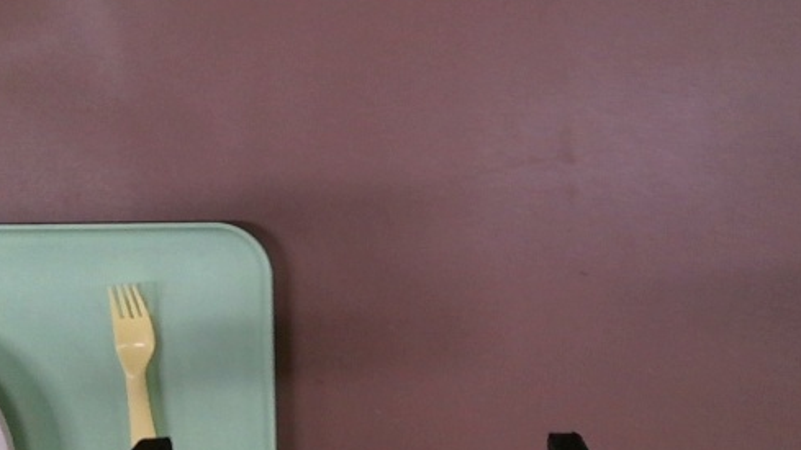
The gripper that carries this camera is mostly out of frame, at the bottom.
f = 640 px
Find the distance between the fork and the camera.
16 inches.
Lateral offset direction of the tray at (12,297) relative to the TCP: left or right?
Left.
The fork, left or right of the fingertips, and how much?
6 inches to the left.
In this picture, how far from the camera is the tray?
16 inches.
